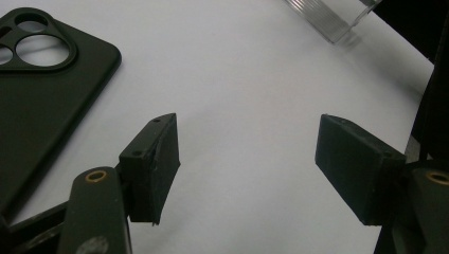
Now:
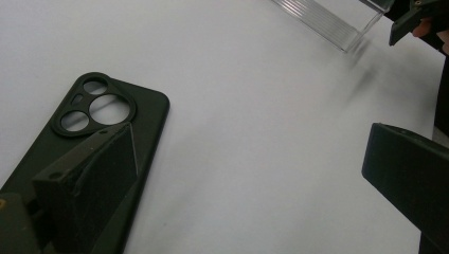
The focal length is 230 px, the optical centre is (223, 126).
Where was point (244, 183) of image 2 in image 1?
[192, 155]
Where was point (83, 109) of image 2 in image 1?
[7, 44]
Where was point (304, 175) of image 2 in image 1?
[264, 156]
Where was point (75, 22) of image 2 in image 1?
out of view
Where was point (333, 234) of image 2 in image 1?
[284, 222]
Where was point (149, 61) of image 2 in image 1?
[110, 13]
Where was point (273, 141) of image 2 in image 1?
[236, 116]
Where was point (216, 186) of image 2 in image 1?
hidden
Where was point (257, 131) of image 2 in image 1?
[219, 104]
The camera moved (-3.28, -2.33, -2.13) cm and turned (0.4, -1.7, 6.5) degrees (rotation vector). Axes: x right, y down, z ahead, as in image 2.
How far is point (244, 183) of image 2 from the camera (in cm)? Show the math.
Same point in image 1: (192, 155)
Lens distortion: small
Without the rotation = (192, 155) rotated by (-0.4, 1.7, -6.5) degrees = (202, 159)
Parallax in x = 202 - 244 = -42 px
Pixels from centre = 202 - 223 = -21 px
Depth = (focal length · move right - pixels from centre · move ahead) / parallax = (230 · (-3.28) - (-21) · (-2.13)) / (-42) = (-754.4 - 44.73) / (-42) = -799.13 / (-42) = 19.0 cm
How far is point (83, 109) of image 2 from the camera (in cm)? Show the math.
Same point in image 1: (7, 44)
Lens distortion: small
Without the rotation = (7, 44) rotated by (-0.4, 1.7, -6.5) degrees = (12, 72)
Parallax in x = 12 - 83 = -71 px
Pixels from centre = 12 - 223 = -211 px
Depth = (focal length · move right - pixels from centre · move ahead) / parallax = (230 · (-3.28) - (-211) · (-2.13)) / (-71) = (-754.4 - 449.43) / (-71) = -1203.83 / (-71) = 17.0 cm
